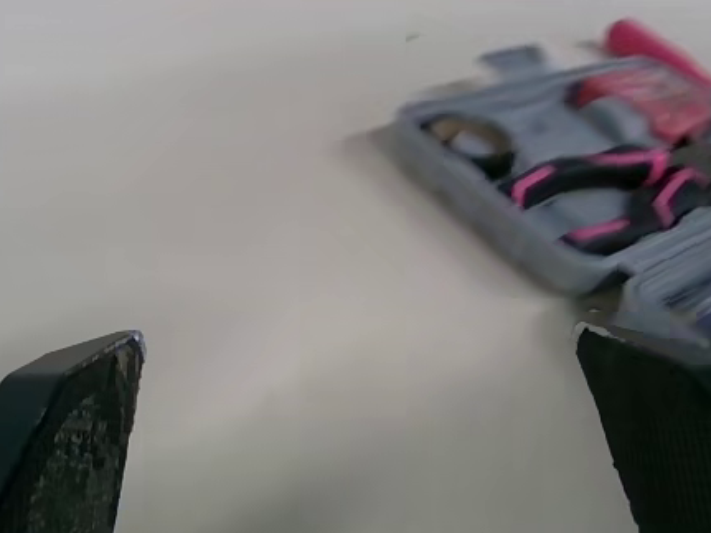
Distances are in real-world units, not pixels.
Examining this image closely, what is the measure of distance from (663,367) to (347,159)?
0.703 feet

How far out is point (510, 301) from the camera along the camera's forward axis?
236 millimetres

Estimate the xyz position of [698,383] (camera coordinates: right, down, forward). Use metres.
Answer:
(0.038, 0.013, 0.075)

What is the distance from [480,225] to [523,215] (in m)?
0.02

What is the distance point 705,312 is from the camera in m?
0.24

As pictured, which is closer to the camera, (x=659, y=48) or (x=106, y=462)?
(x=106, y=462)

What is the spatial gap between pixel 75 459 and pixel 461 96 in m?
0.28

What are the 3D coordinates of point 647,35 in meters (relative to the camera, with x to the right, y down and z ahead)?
(0.184, -0.146, 0.429)

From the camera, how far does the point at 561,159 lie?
0.28m

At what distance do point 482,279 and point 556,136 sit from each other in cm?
11.8

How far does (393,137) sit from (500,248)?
8.0cm

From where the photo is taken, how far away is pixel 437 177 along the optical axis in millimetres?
284

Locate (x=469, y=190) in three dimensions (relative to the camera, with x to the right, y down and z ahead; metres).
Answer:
(0.046, -0.031, 0.274)

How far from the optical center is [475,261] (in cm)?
24.9

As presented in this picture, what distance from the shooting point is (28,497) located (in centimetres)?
5.8

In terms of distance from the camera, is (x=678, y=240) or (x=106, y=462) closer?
(x=106, y=462)

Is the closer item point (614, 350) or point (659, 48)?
point (614, 350)

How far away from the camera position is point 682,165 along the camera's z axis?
303mm

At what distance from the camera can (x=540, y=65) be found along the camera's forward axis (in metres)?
0.36

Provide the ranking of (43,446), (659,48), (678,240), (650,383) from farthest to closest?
(659,48)
(678,240)
(650,383)
(43,446)

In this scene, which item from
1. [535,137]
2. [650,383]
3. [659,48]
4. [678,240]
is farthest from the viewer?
[659,48]

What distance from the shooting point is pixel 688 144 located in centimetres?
33.1

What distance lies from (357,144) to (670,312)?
143 mm
